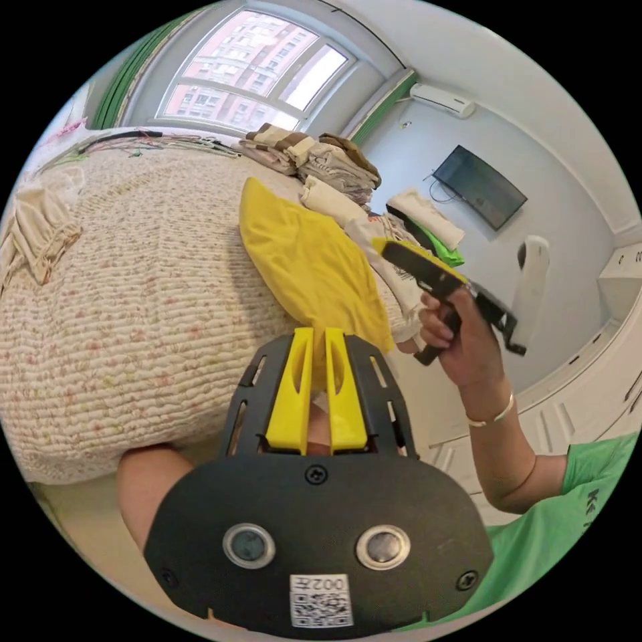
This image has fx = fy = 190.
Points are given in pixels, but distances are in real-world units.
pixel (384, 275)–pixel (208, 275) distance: 18.4 inches.
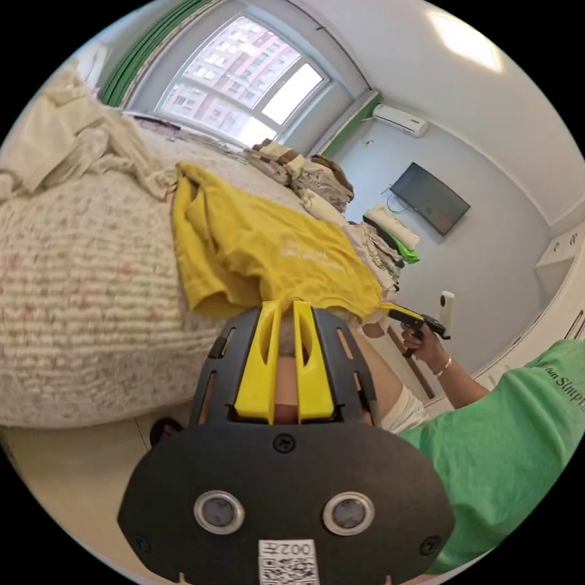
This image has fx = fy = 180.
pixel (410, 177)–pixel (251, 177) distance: 93.8 inches.
